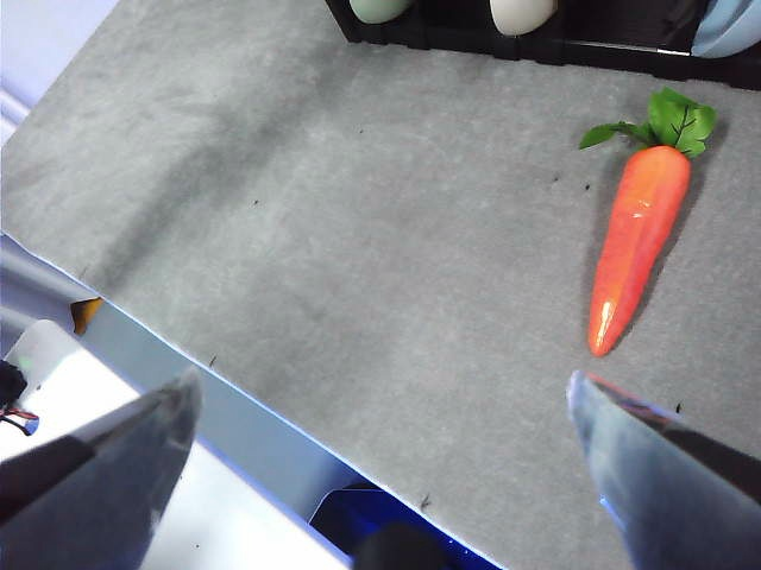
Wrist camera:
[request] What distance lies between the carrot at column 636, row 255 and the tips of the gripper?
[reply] roughly 9.9 inches
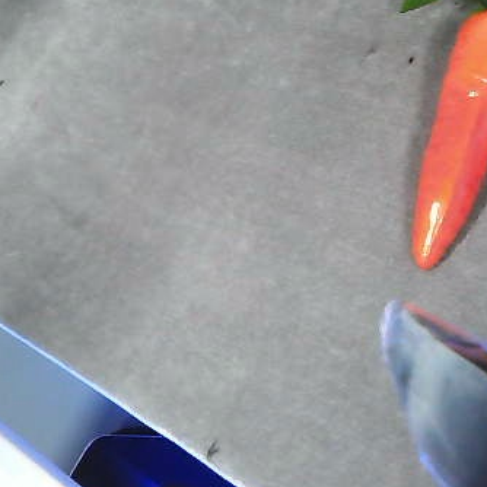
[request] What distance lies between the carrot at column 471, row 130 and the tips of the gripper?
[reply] roughly 10.0 inches
